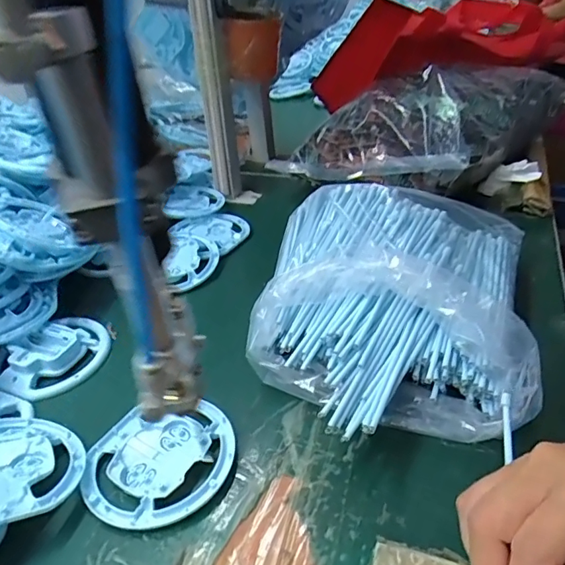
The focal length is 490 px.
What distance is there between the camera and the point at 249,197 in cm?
69.4

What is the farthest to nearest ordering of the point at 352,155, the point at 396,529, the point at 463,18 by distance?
the point at 463,18
the point at 352,155
the point at 396,529

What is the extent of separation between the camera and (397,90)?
66.1 cm

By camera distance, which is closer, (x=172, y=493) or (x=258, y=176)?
(x=172, y=493)

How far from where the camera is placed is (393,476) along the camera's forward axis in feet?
1.070

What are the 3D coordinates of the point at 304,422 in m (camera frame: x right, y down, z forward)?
(0.016, 0.106, 0.371)

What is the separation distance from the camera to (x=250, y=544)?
0.300 metres

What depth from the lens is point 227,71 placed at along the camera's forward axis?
0.600 m

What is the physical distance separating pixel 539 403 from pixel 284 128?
0.932 meters

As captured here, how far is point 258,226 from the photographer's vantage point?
24.85 inches

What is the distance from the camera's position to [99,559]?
29.8cm

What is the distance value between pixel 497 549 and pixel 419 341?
0.167 m

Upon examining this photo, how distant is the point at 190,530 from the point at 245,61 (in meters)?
0.530

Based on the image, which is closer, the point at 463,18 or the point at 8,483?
the point at 8,483

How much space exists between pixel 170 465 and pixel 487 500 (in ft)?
0.675

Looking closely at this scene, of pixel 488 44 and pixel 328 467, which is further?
pixel 488 44

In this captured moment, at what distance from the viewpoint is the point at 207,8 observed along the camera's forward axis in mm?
558

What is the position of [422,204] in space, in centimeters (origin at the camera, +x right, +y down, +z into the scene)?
(13.4, -7.4, 47.0)

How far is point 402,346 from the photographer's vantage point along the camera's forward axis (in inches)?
14.48

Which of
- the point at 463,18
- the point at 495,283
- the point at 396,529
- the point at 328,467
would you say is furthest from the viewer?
the point at 463,18

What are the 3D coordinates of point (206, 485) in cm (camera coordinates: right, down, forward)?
(-5.0, 13.4, 32.4)

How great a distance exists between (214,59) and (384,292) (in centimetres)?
37.5

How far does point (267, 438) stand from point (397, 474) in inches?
3.76
